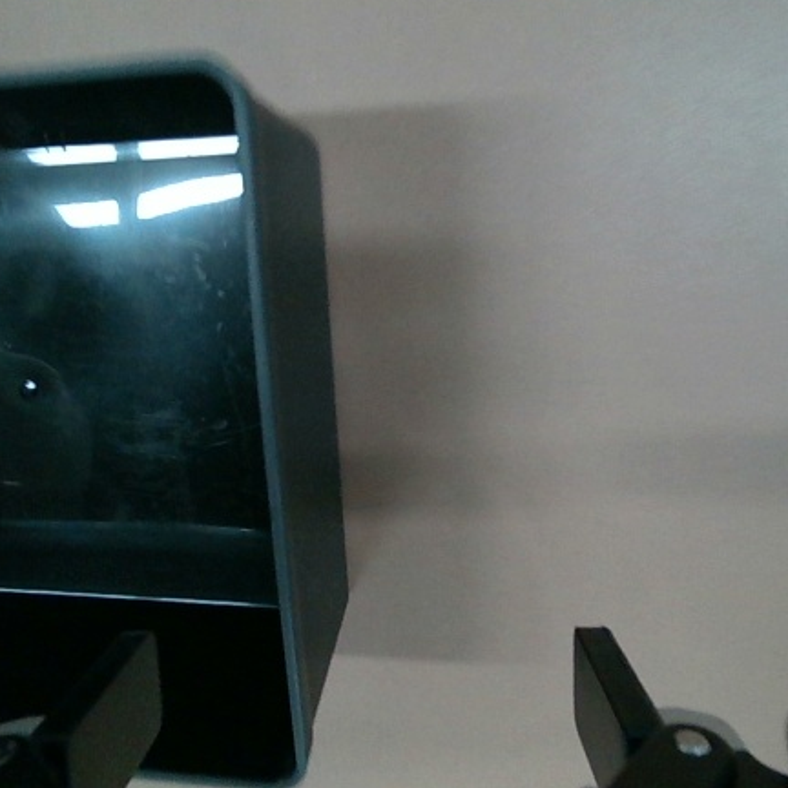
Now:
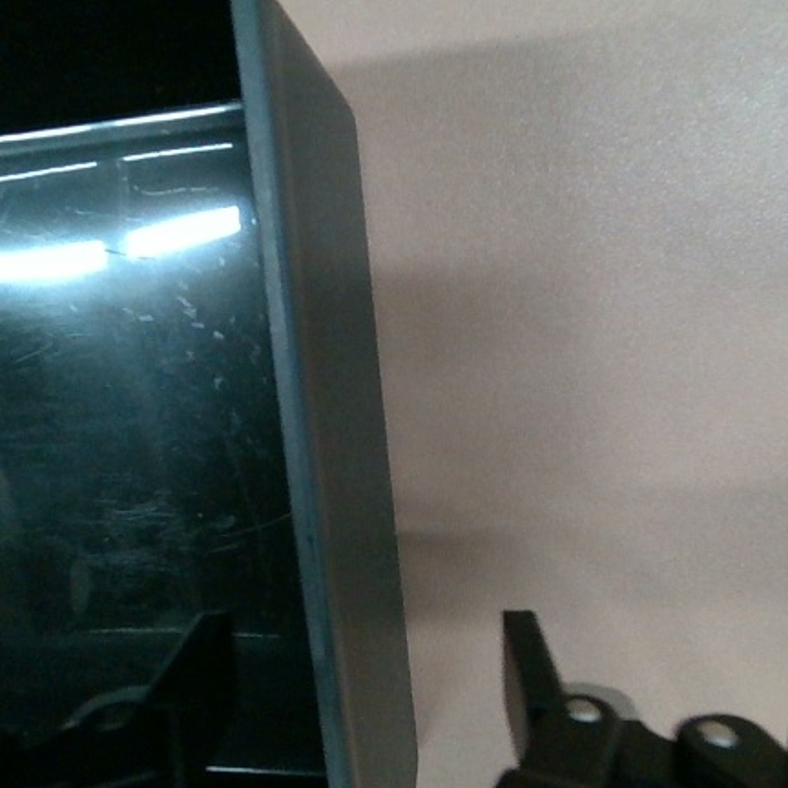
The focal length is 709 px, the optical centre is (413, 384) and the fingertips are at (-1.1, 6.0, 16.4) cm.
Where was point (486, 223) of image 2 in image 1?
[408, 223]
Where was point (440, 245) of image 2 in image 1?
[377, 235]
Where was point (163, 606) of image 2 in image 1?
[173, 483]
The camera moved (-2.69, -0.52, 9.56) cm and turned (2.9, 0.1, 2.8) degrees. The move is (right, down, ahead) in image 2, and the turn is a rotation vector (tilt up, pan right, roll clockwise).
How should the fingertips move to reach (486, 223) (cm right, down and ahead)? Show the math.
Match in image 1: (408, 223)
Lens distortion: small
With the camera's turn undone = (408, 223) rotated by (-2.9, -0.1, -2.8) degrees = (400, 261)
Shift in x = 400 - 486 = -86 px
Pixels from centre = 400 - 413 = -13 px
Depth = (focal length × move right - pixels from centre × move ahead) / shift = (709 × (-2.69) - (-13) × 9.56) / (-86) = (-1907.21 - (-124.28)) / (-86) = -1782.93 / (-86) = 20.7 cm
Right of the camera = (x - centre x) × depth / focal length = (486 - 413) × 20.7 / 709 = 2.1 cm
Down from the camera = (y - centre y) × depth / focal length = (223 - 384) × 20.7 / 709 = -4.7 cm
Offset = (right, down, depth) - fingertips = (2.1, -4.7, 20.7) - (-1.1, 6.0, 16.4) = (3.2, -10.7, 4.3) cm
Would closing now pinch that exact spot? no
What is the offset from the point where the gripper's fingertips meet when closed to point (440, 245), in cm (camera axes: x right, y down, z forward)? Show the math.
Match in image 1: (377, 235)
Lens distortion: small
With the camera's turn undone = (377, 235) rotated by (-2.9, -0.1, -2.8) degrees = (370, 274)
Shift in x = 370 - 440 = -70 px
Pixels from centre = 370 - 413 = -43 px
Depth = (focal length × move right - pixels from centre × move ahead) / shift = (709 × (-2.69) - (-43) × 9.56) / (-70) = (-1907.21 - (-411.08)) / (-70) = -1496.13 / (-70) = 21.4 cm
Right of the camera = (x - centre x) × depth / focal length = (440 - 413) × 21.4 / 709 = 0.8 cm
Down from the camera = (y - centre y) × depth / focal length = (245 - 384) × 21.4 / 709 = -4.2 cm
Offset = (right, down, depth) - fingertips = (0.8, -4.2, 21.4) - (-1.1, 6.0, 16.4) = (1.9, -10.2, 5.0) cm
Would closing now pinch that exact spot? no
